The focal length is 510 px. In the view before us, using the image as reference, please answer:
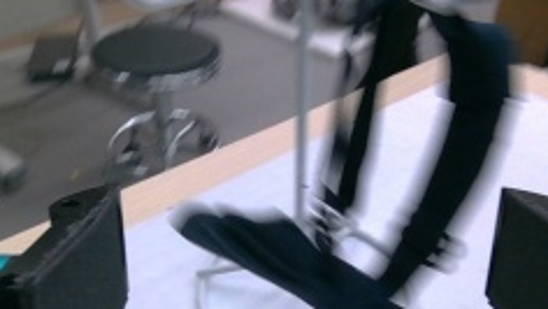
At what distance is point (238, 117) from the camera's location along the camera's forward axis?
6.001 ft

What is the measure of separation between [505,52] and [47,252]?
119mm

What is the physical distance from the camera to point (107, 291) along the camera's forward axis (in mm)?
87

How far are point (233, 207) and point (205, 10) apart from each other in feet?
8.334

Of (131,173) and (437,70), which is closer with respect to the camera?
(437,70)

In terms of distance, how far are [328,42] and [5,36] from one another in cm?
130.5

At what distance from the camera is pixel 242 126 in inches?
70.05

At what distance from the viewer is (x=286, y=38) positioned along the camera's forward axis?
2.444 m

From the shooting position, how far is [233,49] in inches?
91.72

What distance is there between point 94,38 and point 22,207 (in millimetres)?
771

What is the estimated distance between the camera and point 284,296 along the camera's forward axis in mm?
316

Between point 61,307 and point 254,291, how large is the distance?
0.847 feet

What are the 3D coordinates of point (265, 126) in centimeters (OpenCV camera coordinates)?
(-3.1, -9.5, 178.1)

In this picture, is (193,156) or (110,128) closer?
(193,156)

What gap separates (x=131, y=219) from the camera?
0.400 meters

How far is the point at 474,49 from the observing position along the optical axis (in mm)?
135

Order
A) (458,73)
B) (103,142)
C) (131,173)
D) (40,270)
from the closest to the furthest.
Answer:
(40,270) → (458,73) → (131,173) → (103,142)

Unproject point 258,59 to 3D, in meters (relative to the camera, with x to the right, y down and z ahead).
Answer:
(-0.069, -0.414, 2.251)

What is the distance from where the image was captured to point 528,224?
0.092 metres

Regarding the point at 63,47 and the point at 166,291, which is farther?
the point at 63,47

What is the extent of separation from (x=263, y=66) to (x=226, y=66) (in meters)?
0.159

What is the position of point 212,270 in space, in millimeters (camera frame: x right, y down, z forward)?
(-41, 78, 331)

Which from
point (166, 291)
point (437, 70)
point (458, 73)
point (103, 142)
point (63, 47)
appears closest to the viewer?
point (458, 73)
